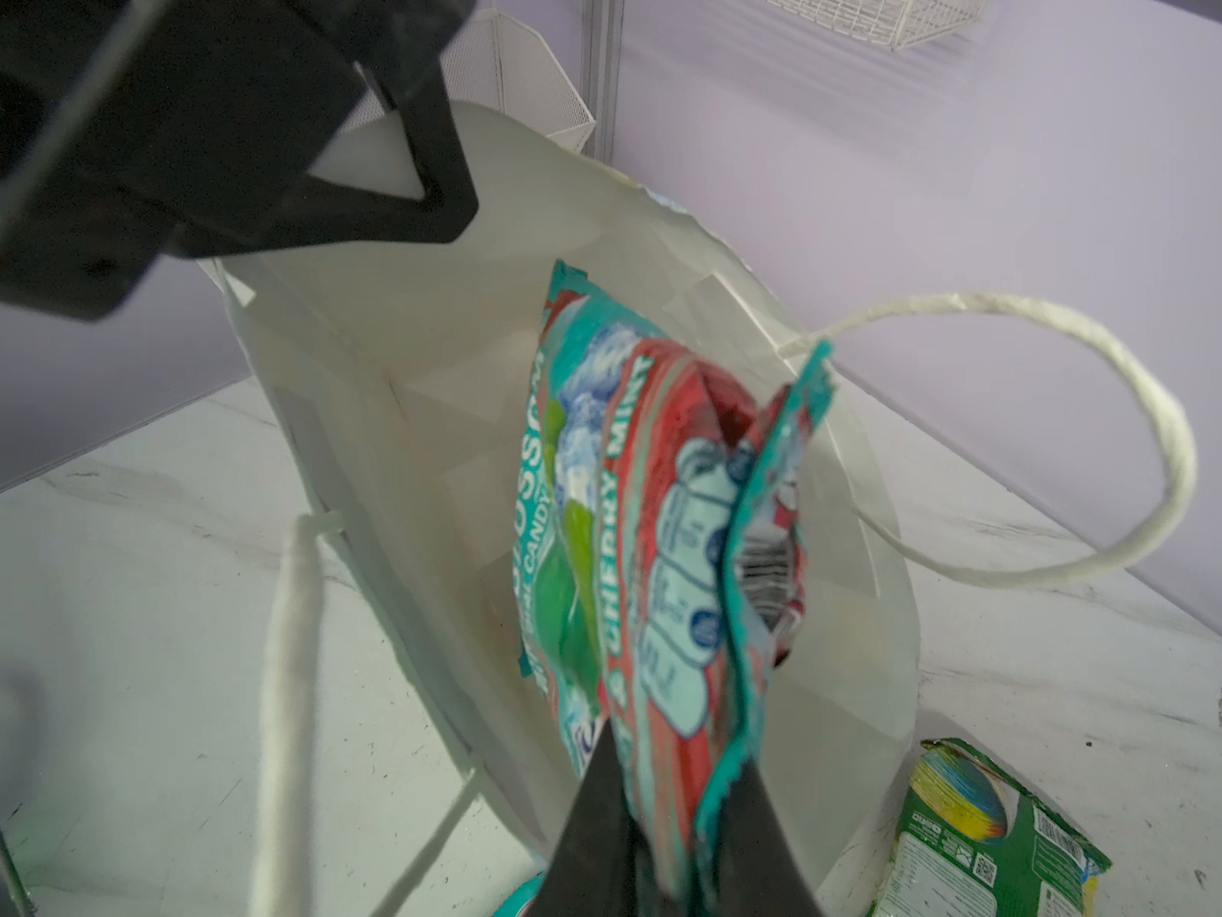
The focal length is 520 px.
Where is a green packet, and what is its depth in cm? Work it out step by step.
Position in the image: (990, 854)
Edges: (898, 823), (1095, 883)
Size in pixels = √((1095 - 898)² + (883 - 823)²) = 206 px
Physical size ≈ 12.9 cm
Distance from the camera = focal length · physical size / size in pixels = 520 · 12.9 / 206 = 32.6 cm
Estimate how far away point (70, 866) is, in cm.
28.3
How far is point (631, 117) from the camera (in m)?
0.669
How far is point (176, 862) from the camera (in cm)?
29.0
